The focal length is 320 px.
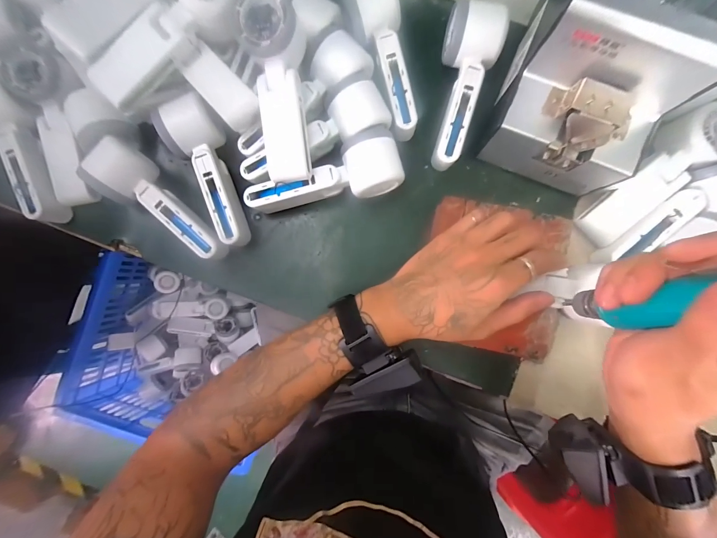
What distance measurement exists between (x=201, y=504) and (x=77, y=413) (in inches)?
23.73

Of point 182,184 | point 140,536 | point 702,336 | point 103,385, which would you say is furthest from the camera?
point 103,385

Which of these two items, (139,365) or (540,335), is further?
(139,365)

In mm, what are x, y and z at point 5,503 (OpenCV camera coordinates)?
(-1014, 675, 908)

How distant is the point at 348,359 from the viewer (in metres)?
0.28

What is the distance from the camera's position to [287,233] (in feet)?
1.21

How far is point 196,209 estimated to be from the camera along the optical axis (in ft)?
1.28

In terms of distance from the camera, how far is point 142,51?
0.987 ft

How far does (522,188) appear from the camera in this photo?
35.5 cm

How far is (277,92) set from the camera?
0.30 meters

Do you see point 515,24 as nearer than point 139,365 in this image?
Yes

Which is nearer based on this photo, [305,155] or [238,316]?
[305,155]

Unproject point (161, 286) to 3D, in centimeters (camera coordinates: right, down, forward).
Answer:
(-46.7, 4.0, 74.8)

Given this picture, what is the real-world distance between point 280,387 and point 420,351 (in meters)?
0.16

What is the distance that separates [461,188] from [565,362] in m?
0.22

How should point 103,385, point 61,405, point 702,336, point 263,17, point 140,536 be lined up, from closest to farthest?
point 702,336, point 140,536, point 263,17, point 61,405, point 103,385

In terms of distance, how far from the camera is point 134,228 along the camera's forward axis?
0.35 metres

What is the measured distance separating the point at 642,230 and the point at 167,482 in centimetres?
47.4

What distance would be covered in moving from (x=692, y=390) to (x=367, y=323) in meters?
0.20

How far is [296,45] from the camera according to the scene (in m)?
0.32

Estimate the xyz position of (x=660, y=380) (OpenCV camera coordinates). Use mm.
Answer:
(171, 63, 178)

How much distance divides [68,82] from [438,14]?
0.42 meters

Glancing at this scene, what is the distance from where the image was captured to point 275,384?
0.28 metres
